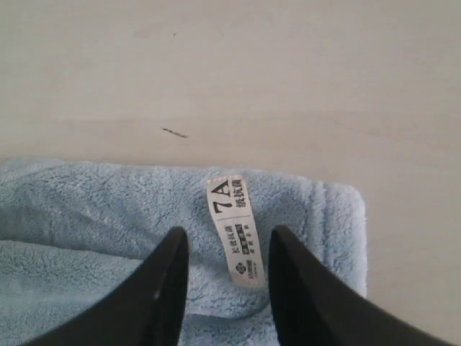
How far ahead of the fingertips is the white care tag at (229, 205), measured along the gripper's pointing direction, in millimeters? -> 54
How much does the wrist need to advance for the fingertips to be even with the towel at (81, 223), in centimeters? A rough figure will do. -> 9
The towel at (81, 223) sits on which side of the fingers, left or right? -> left
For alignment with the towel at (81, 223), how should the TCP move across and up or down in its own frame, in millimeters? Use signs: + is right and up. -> [-89, -41]
